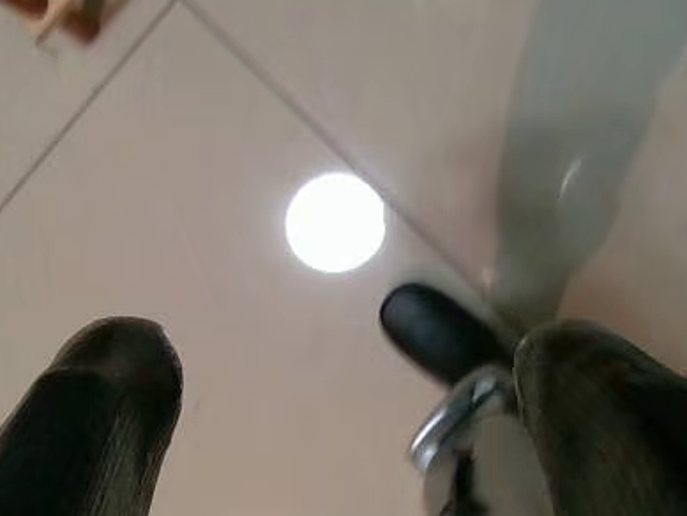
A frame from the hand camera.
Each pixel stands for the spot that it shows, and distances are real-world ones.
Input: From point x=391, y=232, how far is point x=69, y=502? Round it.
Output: 64cm.
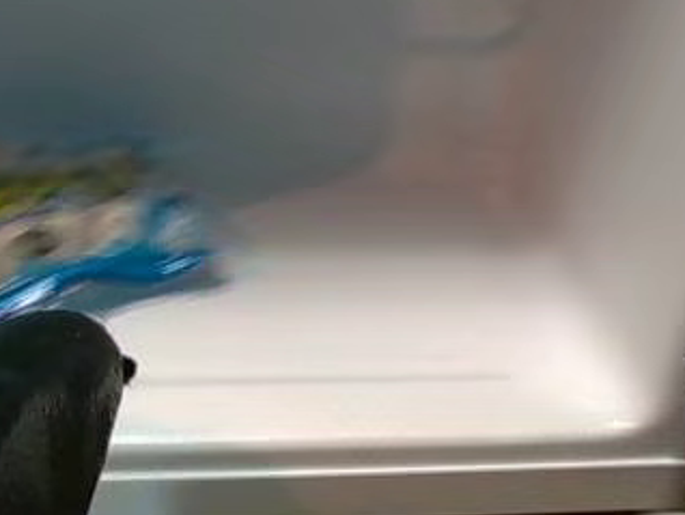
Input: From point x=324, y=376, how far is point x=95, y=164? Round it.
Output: 15cm.
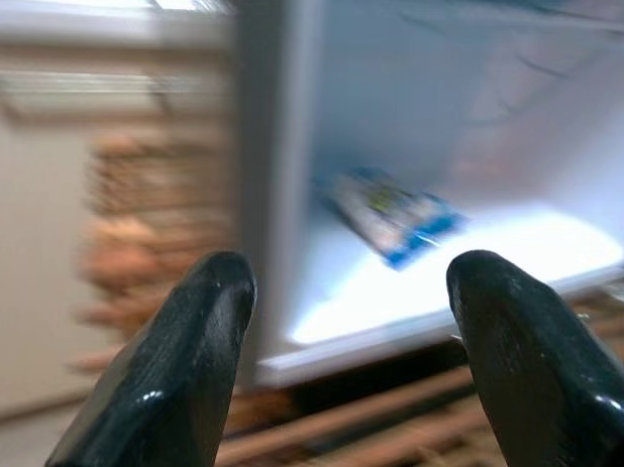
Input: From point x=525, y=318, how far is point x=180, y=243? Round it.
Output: 34cm.
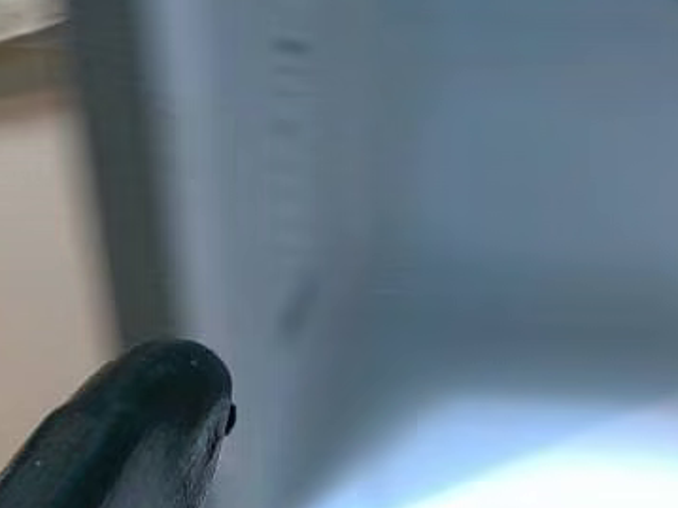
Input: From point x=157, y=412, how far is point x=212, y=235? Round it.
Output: 13cm.
